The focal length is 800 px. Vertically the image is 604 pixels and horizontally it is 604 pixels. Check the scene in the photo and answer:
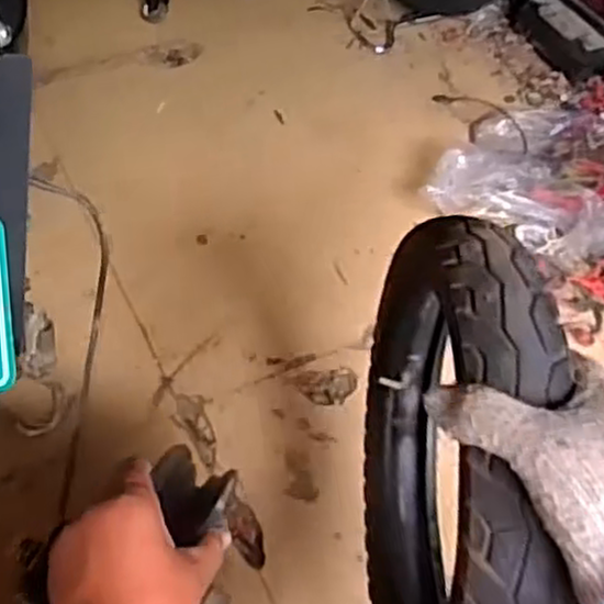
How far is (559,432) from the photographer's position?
42.3 cm

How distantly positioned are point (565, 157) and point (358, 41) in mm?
379

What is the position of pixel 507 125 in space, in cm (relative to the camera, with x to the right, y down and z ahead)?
(30.7, -27.1, 126.2)

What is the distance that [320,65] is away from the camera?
1.291 meters

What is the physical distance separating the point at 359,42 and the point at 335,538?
82.4 cm

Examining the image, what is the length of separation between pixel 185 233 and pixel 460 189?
392 mm

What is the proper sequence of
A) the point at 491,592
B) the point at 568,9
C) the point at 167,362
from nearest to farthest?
the point at 491,592, the point at 167,362, the point at 568,9

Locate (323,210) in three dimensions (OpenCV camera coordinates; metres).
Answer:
(0.028, -0.129, 1.131)

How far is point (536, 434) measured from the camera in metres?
0.421

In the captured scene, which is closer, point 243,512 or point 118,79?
point 243,512

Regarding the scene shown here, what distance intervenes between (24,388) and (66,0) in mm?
728

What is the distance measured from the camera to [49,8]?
1247 mm

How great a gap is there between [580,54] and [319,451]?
81.8 centimetres

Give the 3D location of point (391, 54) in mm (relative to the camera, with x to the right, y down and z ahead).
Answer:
(147, -413, 1337)

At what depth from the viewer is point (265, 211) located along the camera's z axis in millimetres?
1104

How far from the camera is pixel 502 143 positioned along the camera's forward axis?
1.242m

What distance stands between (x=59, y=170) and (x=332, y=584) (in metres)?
0.622

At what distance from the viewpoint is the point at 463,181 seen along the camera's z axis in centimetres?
115.4

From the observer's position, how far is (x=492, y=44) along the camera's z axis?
1.394 m

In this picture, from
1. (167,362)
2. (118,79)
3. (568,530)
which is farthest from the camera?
(118,79)

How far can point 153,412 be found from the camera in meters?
0.902

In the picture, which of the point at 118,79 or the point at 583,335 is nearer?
the point at 583,335

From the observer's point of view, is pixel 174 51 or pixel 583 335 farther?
pixel 174 51
